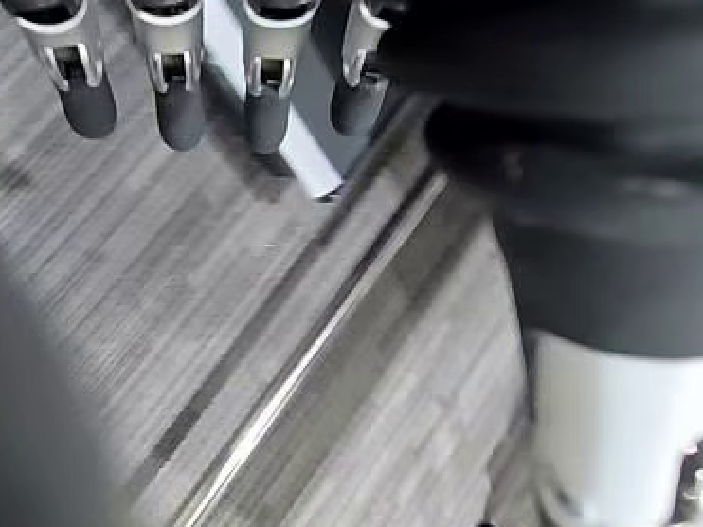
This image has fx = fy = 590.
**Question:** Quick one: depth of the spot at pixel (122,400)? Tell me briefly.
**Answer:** The spot at pixel (122,400) appears at a camera distance of 68.1 centimetres.

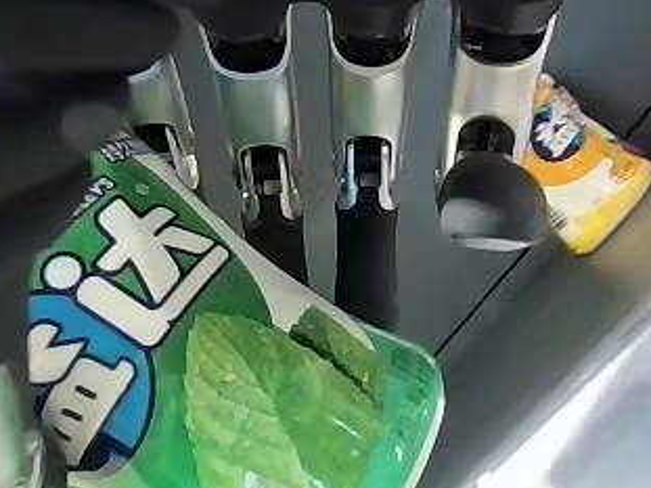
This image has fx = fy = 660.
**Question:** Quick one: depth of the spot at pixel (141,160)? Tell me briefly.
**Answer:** The spot at pixel (141,160) appears at a camera distance of 10.9 centimetres.

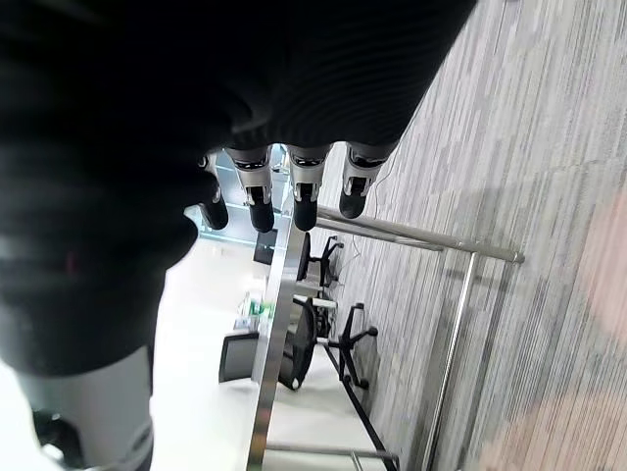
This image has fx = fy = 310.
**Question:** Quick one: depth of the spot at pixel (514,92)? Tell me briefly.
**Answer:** The spot at pixel (514,92) appears at a camera distance of 108.4 centimetres.

